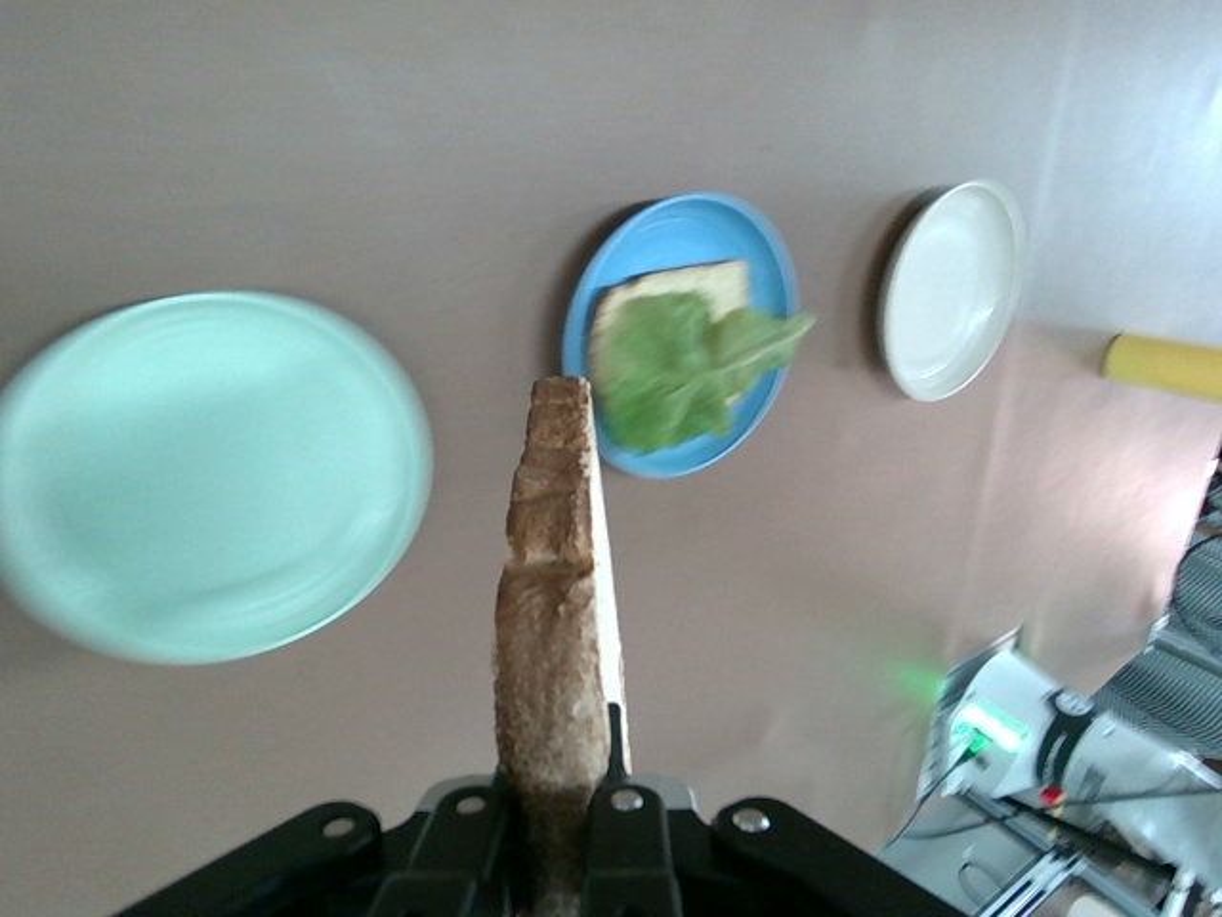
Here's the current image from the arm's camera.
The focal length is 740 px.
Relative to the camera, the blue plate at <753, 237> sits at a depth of 0.532 m.
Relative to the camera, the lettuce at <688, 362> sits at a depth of 0.510 m.
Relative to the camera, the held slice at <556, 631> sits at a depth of 0.129 m.
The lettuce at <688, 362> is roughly 0.103 m across.
